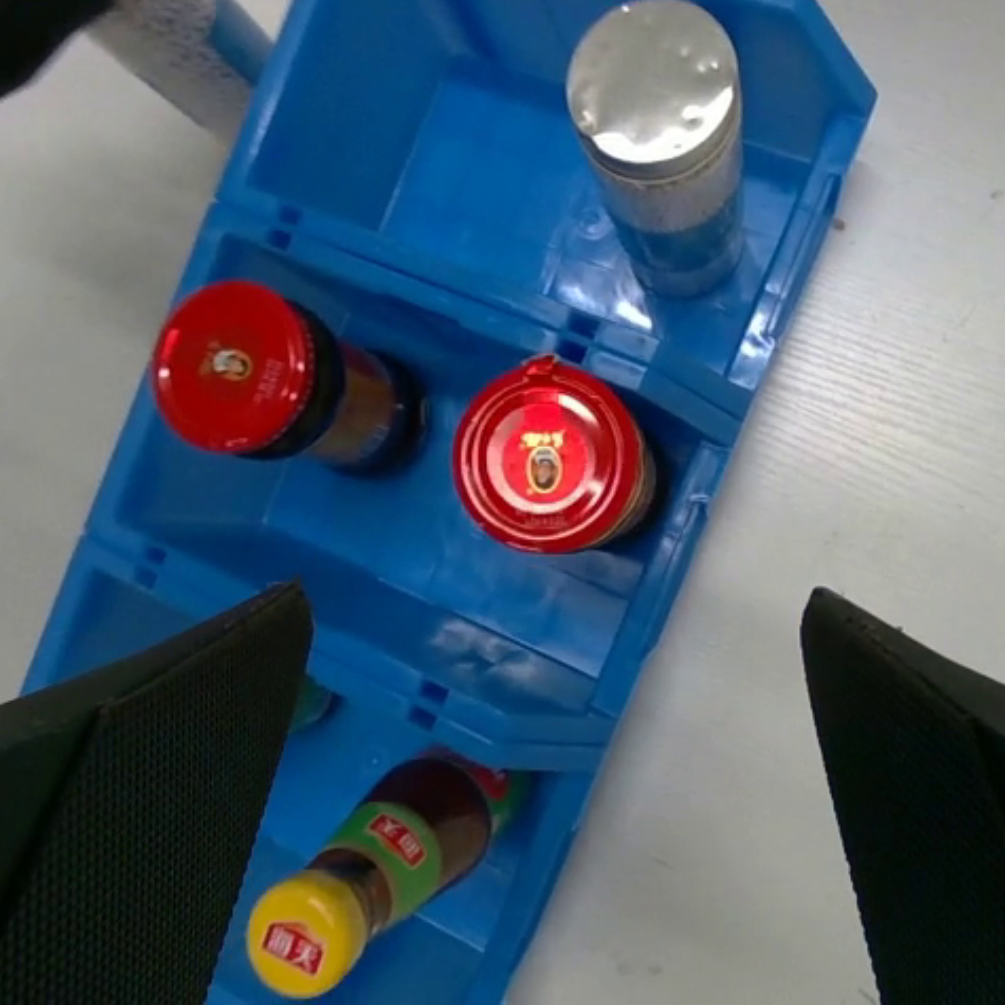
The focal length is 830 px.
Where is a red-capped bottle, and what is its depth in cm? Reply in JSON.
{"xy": [252, 379], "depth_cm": 31.0}
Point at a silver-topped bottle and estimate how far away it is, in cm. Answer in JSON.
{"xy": [656, 100], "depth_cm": 26.9}
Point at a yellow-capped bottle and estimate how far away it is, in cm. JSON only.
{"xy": [434, 813], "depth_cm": 30.6}
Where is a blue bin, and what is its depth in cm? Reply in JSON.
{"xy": [407, 189], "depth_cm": 44.9}
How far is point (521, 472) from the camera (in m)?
0.288
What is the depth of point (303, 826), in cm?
44.3
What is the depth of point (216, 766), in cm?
11.3
